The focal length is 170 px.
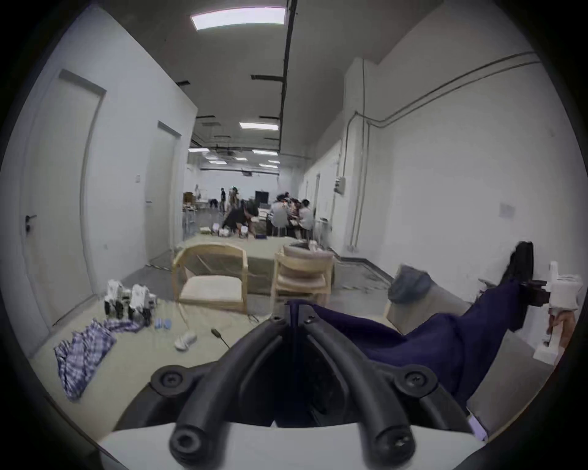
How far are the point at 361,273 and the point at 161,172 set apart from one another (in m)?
4.123

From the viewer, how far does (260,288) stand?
1963 mm

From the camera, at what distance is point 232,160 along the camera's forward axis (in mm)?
6315

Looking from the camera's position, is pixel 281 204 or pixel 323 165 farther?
pixel 323 165

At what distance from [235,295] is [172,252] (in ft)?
8.534

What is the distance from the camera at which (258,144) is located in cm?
642.4

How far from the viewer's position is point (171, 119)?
203.0cm

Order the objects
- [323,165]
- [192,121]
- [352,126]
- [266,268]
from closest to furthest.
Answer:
[266,268]
[192,121]
[352,126]
[323,165]

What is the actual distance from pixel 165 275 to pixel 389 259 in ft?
12.232

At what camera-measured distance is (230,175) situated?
6.219 metres

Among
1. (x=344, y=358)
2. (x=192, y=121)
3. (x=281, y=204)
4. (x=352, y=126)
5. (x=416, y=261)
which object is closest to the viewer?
(x=344, y=358)

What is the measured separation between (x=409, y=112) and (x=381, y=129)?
3.257ft

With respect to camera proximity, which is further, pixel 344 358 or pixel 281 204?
pixel 281 204

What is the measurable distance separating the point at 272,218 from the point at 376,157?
3033mm

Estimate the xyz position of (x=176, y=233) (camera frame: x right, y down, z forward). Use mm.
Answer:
(-2437, -41, 3084)

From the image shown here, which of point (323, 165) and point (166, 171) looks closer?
point (166, 171)

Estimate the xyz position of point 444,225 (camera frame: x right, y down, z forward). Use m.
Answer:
(1.950, -0.125, 1.714)

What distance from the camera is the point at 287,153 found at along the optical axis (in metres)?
6.772

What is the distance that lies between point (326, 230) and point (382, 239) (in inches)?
72.52

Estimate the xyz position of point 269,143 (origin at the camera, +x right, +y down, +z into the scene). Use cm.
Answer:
(-102.1, -378.5, 643.7)

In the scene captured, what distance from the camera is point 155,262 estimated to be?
230.4 centimetres

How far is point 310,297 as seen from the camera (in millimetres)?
1643

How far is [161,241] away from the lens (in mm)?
2624
